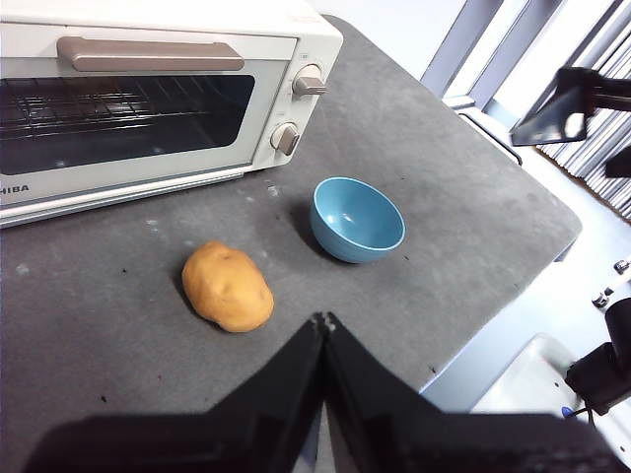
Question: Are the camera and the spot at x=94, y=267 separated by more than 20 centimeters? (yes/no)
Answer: yes

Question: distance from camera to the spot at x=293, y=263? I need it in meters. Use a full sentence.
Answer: In camera coordinates, the spot at x=293, y=263 has a depth of 0.510 meters.

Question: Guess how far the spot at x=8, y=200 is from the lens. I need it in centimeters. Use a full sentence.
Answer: The spot at x=8, y=200 has a depth from the camera of 37.1 centimeters.

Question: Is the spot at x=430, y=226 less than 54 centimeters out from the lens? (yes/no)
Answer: no

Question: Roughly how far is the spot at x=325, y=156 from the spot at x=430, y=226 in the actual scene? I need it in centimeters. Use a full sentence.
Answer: The distance from the spot at x=325, y=156 to the spot at x=430, y=226 is 19.2 centimeters.

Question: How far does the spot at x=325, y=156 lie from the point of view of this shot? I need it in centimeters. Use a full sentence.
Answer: In camera coordinates, the spot at x=325, y=156 has a depth of 69.3 centimeters.

